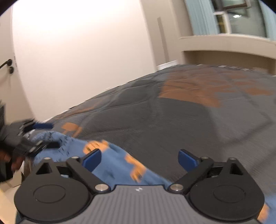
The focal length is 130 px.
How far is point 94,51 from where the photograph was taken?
4.626 feet

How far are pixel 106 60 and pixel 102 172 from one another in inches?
66.28

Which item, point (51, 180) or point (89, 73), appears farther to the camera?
point (89, 73)

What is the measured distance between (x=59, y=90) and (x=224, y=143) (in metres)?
1.601

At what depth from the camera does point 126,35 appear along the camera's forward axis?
63.92 inches

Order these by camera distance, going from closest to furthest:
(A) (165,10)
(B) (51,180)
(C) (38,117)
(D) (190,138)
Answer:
(B) (51,180), (D) (190,138), (C) (38,117), (A) (165,10)

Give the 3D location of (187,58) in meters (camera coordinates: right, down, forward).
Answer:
(0.744, -0.941, 1.736)

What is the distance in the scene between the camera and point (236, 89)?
43.9 centimetres

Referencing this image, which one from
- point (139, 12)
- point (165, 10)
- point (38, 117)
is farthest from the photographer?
point (139, 12)

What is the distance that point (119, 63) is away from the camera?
1702 mm

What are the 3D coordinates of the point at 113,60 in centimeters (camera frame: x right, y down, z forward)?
(-37.0, -80.2, 162.7)

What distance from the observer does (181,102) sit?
419mm

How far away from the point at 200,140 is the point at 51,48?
165.6 cm

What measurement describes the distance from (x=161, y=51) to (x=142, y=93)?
5.414ft

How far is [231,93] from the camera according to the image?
412mm

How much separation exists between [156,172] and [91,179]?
15.6cm

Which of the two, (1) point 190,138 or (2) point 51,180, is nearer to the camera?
(2) point 51,180

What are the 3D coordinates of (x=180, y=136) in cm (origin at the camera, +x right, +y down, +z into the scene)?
(9.0, 3.9, 27.0)

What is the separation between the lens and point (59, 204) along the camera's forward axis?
0.040 metres

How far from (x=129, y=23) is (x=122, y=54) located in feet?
1.817

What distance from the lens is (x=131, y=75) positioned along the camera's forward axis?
187.9 cm

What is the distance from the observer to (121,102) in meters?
0.531
